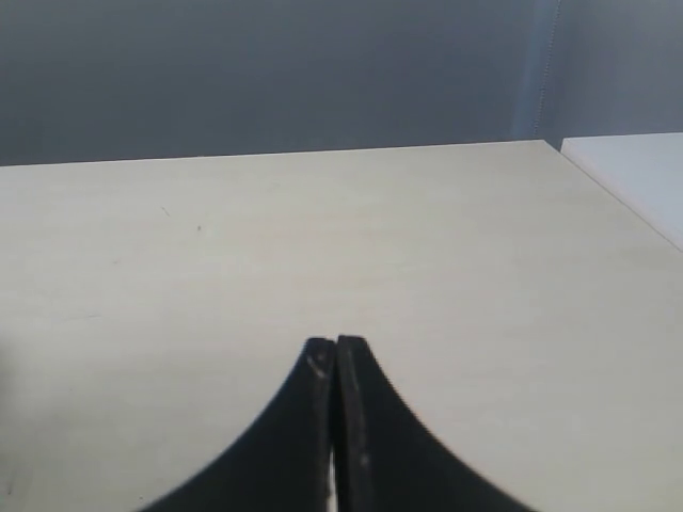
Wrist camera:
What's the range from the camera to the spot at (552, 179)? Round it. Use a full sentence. From the lens, the spot at (552, 179) is about 57 centimetres away.
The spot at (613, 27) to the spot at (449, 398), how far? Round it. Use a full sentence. Measured in 3D, the distance from the spot at (613, 27) to the spot at (449, 398) is 74 centimetres.
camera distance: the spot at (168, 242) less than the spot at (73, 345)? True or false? false
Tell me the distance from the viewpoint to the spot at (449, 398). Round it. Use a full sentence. The camera sees the spot at (449, 398) at a depth of 32 centimetres.
